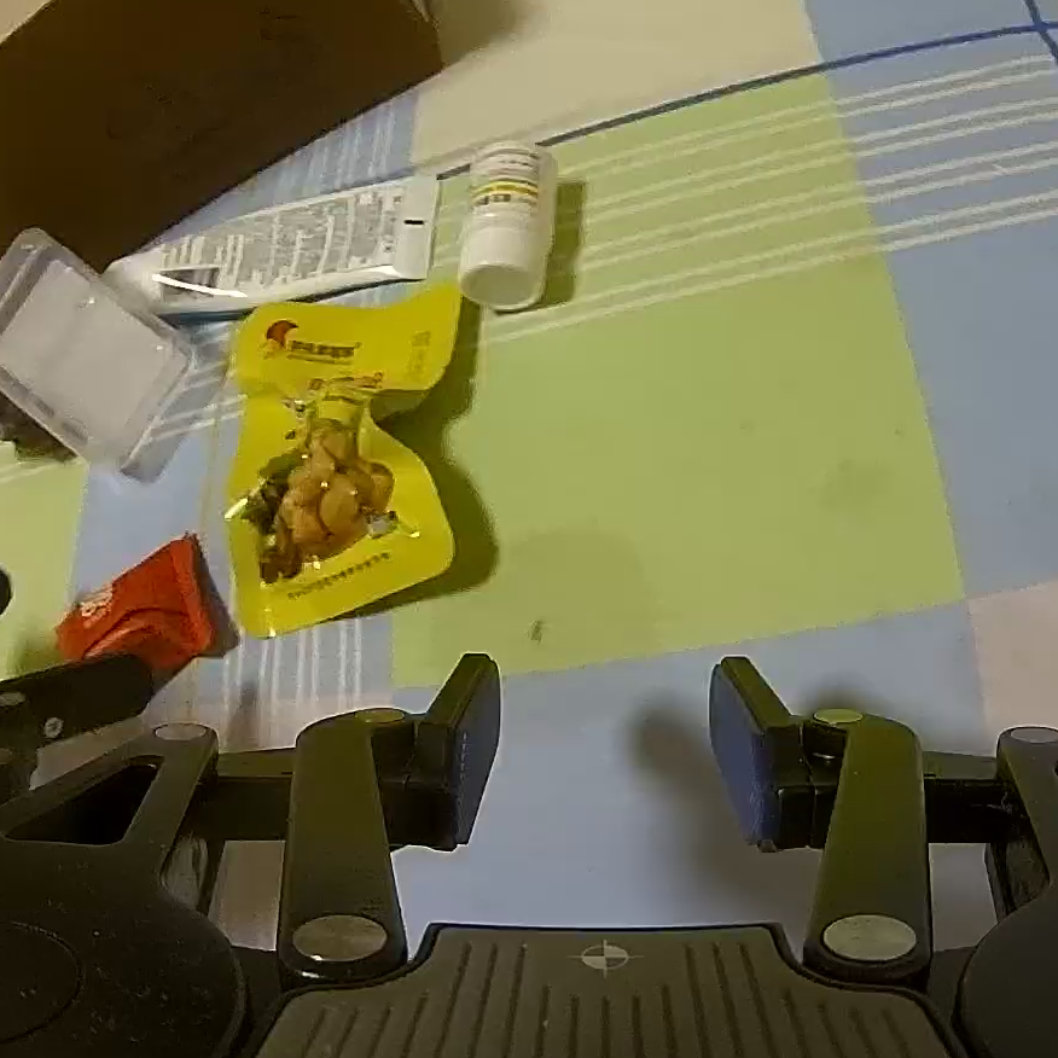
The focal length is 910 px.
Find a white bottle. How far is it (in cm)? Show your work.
Pixel: (515, 179)
Opposite edges: (465, 222), (553, 231)
Apparent size = √((553 − 465)² + (231 − 222)²) = 88 px
Real size ≈ 2.5 cm
Distance from the camera = focal length × real size / apparent size = 910 × 2.5 / 88 = 25.9 cm
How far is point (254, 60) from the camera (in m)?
0.287
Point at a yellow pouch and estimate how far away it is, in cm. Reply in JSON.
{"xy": [333, 517], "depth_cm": 23.7}
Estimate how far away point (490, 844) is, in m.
0.207
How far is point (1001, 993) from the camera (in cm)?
4.9
